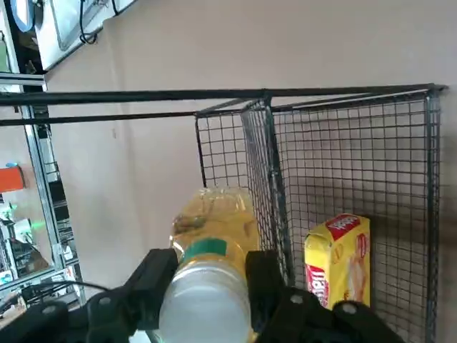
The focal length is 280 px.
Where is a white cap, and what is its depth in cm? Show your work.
Pixel: (205, 309)
Edge pixels: (163, 302), (248, 302)
Apparent span = 248 - 163 = 85 px
True span ≈ 3.4 cm
Distance = focal length × true span / apparent span = 280 × 3.4 / 85 = 11.2 cm
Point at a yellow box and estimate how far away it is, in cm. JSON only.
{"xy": [337, 244], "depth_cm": 28.7}
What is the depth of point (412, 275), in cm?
31.9
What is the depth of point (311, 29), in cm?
35.0
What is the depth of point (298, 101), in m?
0.381
